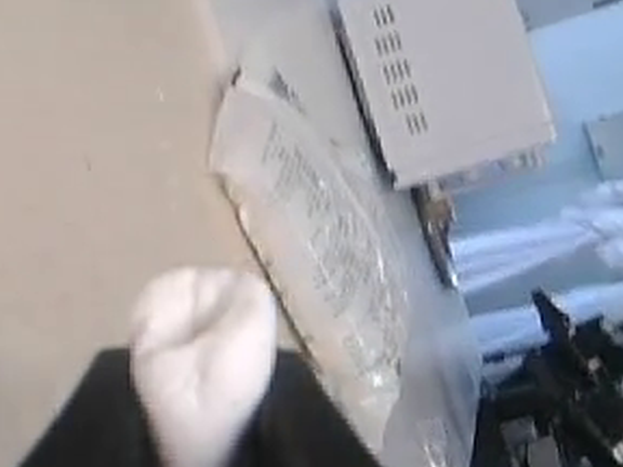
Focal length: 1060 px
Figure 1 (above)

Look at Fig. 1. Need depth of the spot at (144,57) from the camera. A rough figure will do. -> It's about 0.68 meters away.
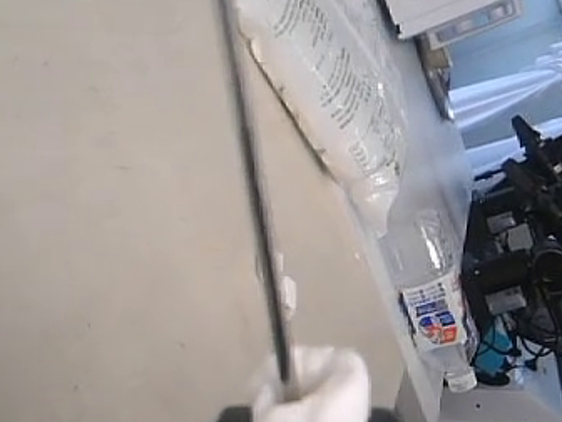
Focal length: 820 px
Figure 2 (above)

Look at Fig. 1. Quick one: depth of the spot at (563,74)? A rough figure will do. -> Roughly 5.26 meters.
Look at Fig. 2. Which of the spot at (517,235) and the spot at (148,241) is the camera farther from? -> The spot at (517,235), it's more distant.
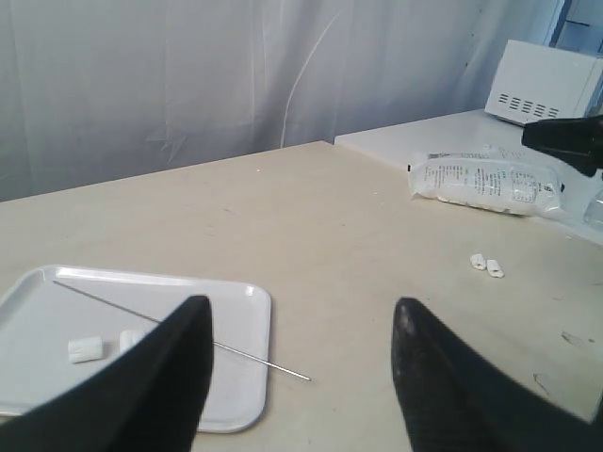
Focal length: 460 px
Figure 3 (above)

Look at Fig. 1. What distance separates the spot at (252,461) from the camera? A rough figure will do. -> About 0.11 meters from the camera.
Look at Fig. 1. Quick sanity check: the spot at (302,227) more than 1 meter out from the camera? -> No.
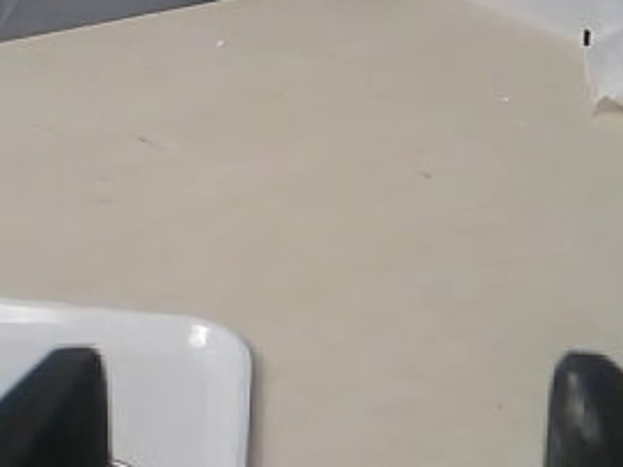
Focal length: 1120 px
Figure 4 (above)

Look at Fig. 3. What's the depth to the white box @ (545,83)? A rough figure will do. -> I'd estimate 1.44 meters.
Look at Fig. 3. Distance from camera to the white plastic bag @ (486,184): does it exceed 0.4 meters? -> Yes.
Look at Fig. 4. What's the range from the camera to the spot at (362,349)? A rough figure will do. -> I'd estimate 0.55 meters.
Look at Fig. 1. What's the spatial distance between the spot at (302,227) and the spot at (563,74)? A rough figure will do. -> approx 4.71 meters
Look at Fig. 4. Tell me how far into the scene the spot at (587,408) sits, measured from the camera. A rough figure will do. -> It's roughly 0.10 meters from the lens.
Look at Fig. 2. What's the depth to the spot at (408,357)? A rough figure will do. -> Somewhere near 0.81 meters.
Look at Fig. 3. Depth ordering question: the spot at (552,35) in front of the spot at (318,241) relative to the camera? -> No.
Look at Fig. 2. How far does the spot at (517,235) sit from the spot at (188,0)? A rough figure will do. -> They're about 1.14 meters apart.
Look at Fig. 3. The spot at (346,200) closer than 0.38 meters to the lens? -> No.
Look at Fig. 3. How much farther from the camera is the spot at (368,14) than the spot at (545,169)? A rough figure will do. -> by 0.35 meters
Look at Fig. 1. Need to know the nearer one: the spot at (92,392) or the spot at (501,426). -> The spot at (92,392), by the look of it.
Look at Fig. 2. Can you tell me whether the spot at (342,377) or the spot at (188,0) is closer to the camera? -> The spot at (342,377) is in front.
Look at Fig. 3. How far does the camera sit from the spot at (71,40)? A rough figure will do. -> It's about 0.73 meters away.
